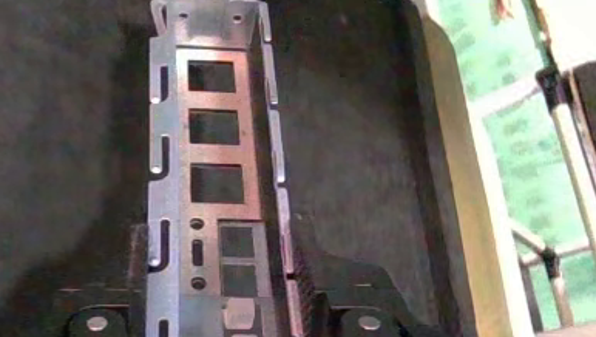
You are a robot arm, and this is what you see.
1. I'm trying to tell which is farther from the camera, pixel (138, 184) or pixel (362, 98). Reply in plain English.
Pixel (362, 98) is further away.
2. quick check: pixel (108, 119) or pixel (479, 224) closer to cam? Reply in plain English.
That's pixel (108, 119).
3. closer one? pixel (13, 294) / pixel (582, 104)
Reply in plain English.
That's pixel (13, 294).
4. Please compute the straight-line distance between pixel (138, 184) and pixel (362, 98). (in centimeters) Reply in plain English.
It's about 16.4 cm.
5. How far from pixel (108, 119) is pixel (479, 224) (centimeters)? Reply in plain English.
Around 24.0 cm.
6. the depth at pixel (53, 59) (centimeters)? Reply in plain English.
Pixel (53, 59) sits about 18.2 cm away.
